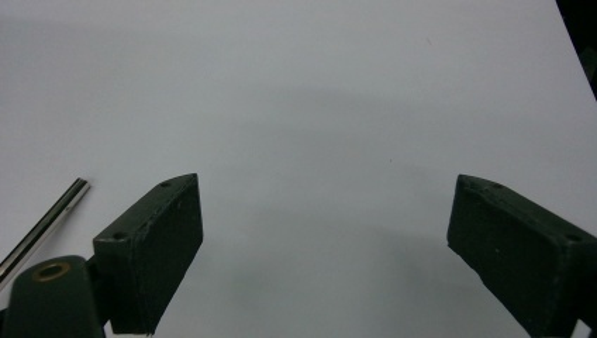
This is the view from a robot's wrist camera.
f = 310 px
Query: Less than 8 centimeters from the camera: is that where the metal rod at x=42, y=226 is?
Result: Nope
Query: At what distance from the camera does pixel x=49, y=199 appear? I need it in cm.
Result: Pixel x=49, y=199 has a depth from the camera of 13 centimeters.
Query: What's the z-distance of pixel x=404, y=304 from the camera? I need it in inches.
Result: The estimated depth of pixel x=404, y=304 from the camera is 4 inches.
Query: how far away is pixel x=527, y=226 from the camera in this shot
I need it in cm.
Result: Along the camera's viewing axis, pixel x=527, y=226 is 7 centimeters out.
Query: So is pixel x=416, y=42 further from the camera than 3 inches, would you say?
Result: Yep
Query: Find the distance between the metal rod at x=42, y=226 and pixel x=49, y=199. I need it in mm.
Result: Straight-line distance, the metal rod at x=42, y=226 to pixel x=49, y=199: 14 millimeters.
